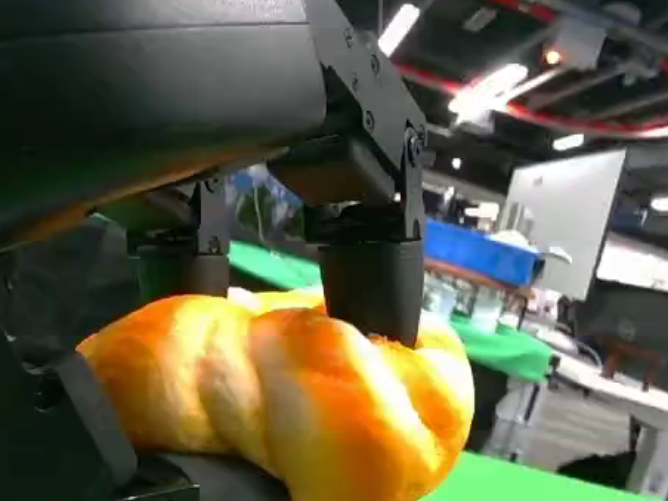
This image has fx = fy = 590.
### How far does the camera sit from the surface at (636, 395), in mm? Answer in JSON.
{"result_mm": 1028}

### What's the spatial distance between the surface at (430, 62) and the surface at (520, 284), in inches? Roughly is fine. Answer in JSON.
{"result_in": 214}

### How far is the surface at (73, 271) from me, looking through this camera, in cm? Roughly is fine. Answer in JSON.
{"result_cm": 92}

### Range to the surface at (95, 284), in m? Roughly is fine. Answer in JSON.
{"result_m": 0.93}

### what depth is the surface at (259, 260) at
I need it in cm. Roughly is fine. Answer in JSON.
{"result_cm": 103}

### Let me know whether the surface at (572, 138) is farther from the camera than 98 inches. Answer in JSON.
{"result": true}

